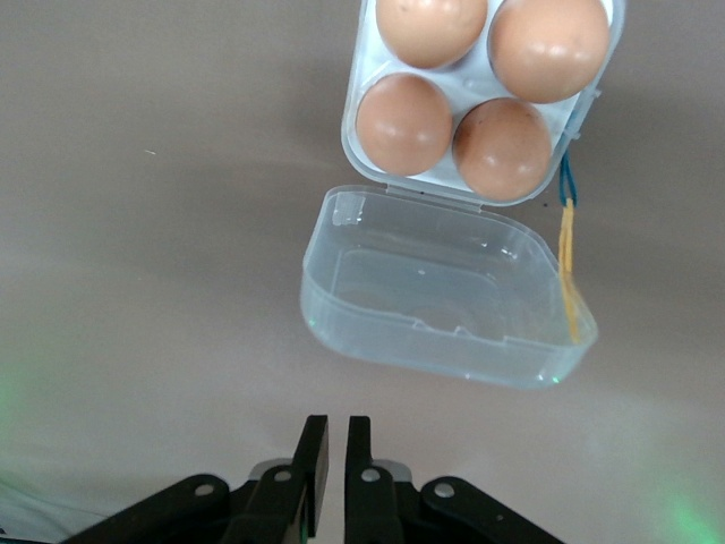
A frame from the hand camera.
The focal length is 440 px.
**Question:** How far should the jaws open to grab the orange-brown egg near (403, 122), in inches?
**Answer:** Roughly 1.7 in.

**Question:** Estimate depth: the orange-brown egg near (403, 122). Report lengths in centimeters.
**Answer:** It's roughly 18.4 cm from the lens.

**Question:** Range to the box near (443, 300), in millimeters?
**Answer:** About 168 mm from the camera.

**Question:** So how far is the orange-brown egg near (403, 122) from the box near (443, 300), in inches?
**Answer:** Best guess: 3.0 in.

